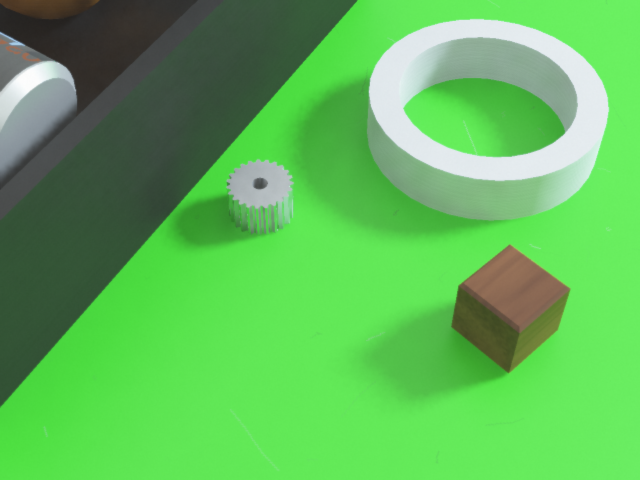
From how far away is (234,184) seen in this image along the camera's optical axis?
41.1 cm

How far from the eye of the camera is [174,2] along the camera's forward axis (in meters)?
0.510

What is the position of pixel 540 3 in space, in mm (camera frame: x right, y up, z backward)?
(111, 119, -514)

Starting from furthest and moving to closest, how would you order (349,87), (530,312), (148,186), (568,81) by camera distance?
(349,87), (568,81), (148,186), (530,312)

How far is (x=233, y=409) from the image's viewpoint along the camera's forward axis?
364 millimetres

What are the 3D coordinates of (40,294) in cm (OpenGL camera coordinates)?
(-9.8, -1.9, -35.9)

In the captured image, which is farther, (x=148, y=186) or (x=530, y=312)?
(x=148, y=186)

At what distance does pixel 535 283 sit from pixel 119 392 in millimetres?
155

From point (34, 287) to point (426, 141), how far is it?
0.166 meters

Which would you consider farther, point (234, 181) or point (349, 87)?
point (349, 87)

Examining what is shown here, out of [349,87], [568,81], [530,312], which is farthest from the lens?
[349,87]

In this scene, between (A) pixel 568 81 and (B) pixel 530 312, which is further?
(A) pixel 568 81

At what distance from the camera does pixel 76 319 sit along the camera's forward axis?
1.272 ft

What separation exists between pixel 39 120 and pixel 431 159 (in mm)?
153

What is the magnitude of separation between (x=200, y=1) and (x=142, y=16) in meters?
0.118

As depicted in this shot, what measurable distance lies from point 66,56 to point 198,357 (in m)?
0.184

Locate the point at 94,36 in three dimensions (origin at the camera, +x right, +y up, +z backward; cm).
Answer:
(-10.9, 9.8, -49.2)

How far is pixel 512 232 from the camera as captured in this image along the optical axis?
41.7cm

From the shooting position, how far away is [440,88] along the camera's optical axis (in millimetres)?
473

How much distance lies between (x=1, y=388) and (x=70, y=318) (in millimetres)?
38

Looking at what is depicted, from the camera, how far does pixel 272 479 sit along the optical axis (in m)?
0.346

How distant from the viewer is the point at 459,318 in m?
0.377

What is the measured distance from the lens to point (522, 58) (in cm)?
46.2
